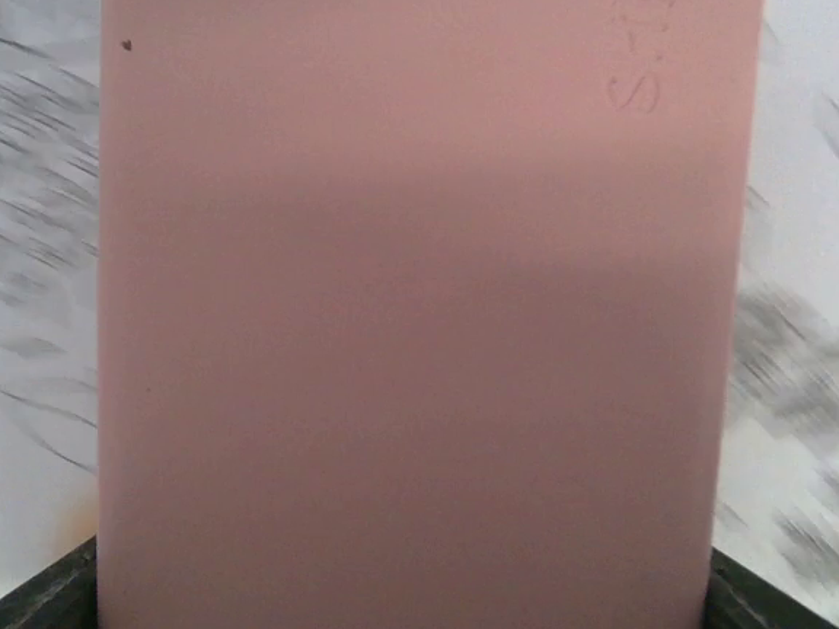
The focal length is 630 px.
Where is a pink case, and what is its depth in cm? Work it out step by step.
Position in the image: (424, 157)
Endpoints: (102, 326), (729, 326)
Span in pixels = 729 − 102 = 627 px
Physical span ≈ 6.6 cm
Distance from the camera = focal length × physical span / span in pixels = 630 × 6.6 / 627 = 6.6 cm
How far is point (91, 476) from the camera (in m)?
0.11
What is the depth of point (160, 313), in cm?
6.7
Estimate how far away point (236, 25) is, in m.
0.07
